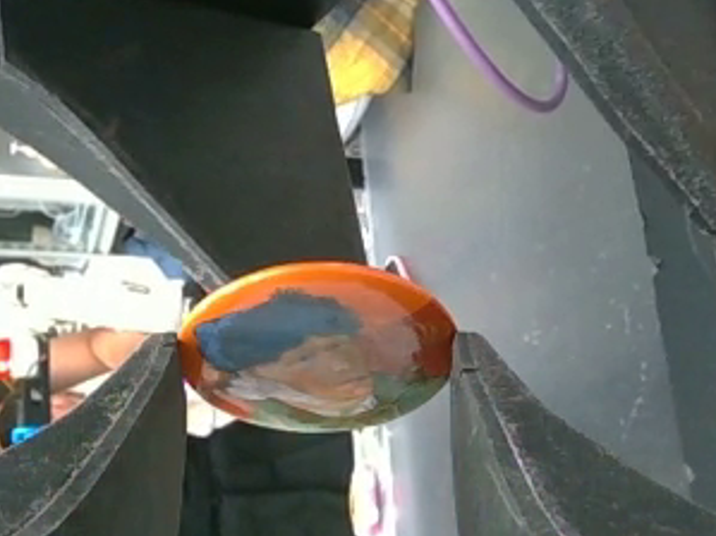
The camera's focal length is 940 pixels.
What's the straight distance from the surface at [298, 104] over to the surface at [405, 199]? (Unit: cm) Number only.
60.4

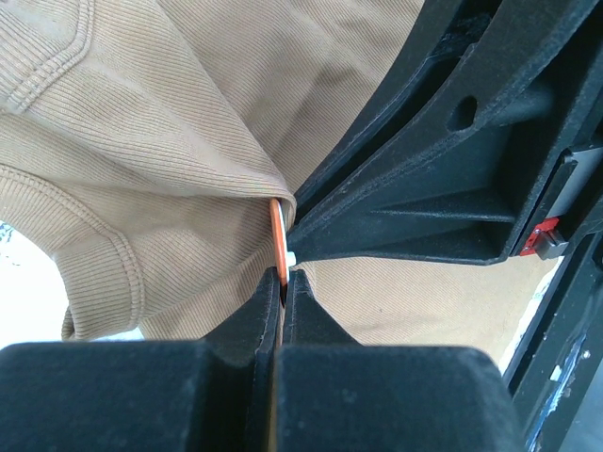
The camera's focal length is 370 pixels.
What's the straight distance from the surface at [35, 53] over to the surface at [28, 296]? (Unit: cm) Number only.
10.3

